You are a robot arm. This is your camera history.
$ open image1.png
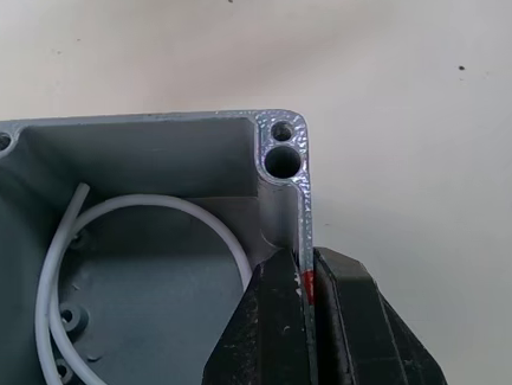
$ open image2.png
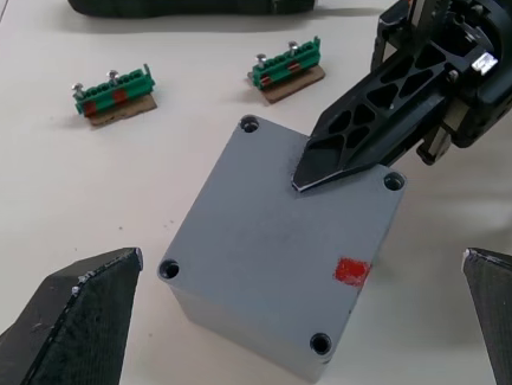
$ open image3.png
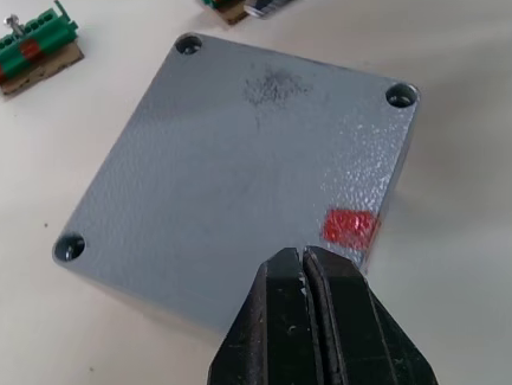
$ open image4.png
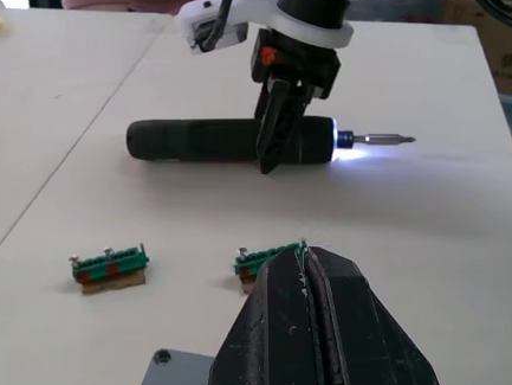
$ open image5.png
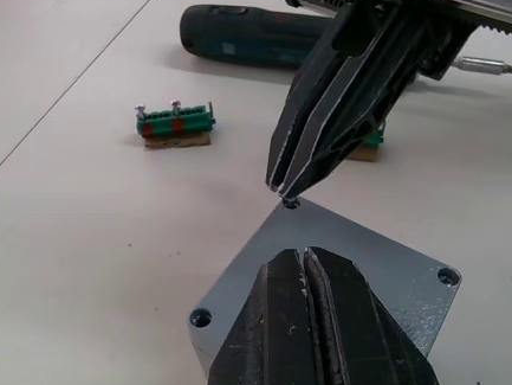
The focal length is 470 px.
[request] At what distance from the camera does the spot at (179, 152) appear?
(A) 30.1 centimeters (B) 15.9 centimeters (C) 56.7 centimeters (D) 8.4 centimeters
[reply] (A)
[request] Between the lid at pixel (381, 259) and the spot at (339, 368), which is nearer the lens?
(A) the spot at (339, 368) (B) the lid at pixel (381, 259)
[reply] (A)
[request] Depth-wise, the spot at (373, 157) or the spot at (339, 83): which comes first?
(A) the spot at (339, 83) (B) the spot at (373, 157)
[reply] (A)
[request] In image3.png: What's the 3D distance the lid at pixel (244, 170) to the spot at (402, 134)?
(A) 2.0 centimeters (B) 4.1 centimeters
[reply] (B)
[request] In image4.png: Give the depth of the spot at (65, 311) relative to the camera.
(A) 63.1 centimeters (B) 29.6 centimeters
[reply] (B)
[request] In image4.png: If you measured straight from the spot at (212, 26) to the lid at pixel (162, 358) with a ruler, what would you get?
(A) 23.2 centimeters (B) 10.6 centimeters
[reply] (A)
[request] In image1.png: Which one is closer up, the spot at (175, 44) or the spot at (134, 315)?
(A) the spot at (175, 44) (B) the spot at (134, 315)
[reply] (B)
